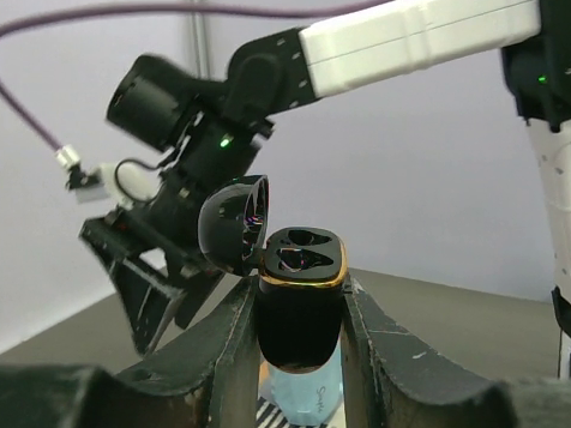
- How far does the surface at <385, 43> sit from the charging case located at <302, 327>? Roughly is fine. Reply in plain English.
- About 29cm.
- Depth to the charging case located at <302, 327>, please. Roughly is fine. Reply in plain English.
- It's 12cm away.
- Estimate the camera's range to the surface at <330, 289>. Roughly is fine. Reply in plain English.
- It's roughly 12cm from the lens.
- Not the pixel distance, the real one: how far is the surface at <376, 212> from the surface at <120, 151>? Roughly is fine. Reply in plain English.
- Just about 49cm.
- Which lies at a shorter distance from the camera: the surface at <385, 43> or the surface at <376, 212>? Reply in plain English.
- the surface at <385, 43>
